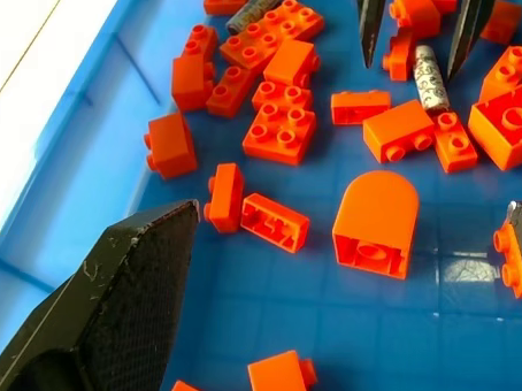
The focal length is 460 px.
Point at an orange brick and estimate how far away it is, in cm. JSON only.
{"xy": [171, 156], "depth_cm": 22.4}
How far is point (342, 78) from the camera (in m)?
0.260
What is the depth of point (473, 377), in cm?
17.0
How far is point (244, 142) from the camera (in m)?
0.232
